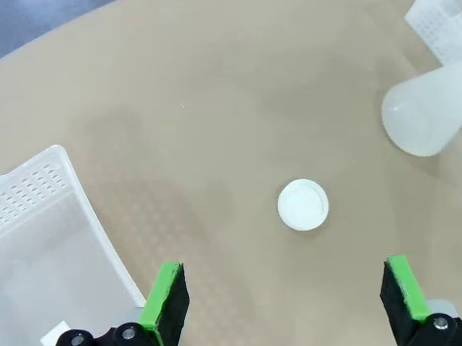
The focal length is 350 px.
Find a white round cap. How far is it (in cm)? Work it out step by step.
Position in the image: (302, 202)
Edges: (277, 205), (329, 205)
Size in pixels = 329 - 277 = 52 px
Actual size ~ 5.5 cm
Distance = focal length * actual size / size in pixels = 350 * 5.5 / 52 = 37.0 cm
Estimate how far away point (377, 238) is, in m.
0.387
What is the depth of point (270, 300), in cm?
33.2
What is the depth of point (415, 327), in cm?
9.9
